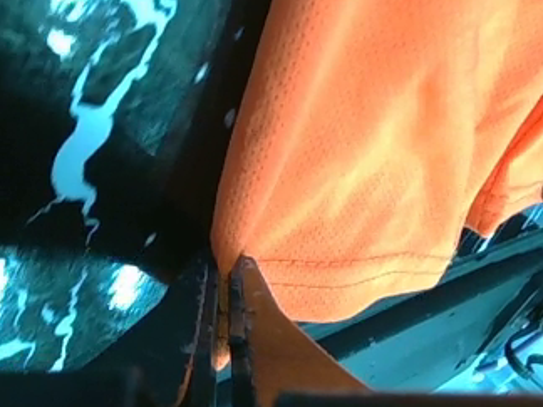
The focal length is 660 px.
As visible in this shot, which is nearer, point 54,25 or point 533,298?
point 54,25

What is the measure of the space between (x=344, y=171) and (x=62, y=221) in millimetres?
68

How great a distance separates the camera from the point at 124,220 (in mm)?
123

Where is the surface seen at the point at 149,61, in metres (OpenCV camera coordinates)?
(-0.019, -0.022, 0.100)

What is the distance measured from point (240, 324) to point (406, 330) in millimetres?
234

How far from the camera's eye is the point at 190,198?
133mm

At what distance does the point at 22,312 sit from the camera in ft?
0.40

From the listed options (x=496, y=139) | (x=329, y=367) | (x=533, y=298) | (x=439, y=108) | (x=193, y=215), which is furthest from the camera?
(x=533, y=298)

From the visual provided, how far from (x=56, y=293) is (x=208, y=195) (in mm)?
36

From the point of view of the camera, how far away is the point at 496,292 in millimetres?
398

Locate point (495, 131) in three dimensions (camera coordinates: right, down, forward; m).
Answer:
(0.067, -0.022, 0.201)

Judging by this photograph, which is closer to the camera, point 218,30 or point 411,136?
point 218,30

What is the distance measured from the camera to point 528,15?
0.17 metres

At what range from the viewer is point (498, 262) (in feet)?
1.25

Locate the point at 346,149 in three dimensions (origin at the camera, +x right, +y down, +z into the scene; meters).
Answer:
(0.017, -0.012, 0.148)

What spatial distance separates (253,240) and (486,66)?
80mm

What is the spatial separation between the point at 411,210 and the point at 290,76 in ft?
0.29

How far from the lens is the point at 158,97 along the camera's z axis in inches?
4.23

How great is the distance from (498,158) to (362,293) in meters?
0.06

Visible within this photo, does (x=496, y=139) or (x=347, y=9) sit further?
(x=496, y=139)

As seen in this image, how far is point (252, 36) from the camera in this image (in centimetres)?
11.3

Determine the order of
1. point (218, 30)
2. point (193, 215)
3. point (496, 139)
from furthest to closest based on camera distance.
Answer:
1. point (496, 139)
2. point (193, 215)
3. point (218, 30)

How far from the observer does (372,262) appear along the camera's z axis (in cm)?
19.3
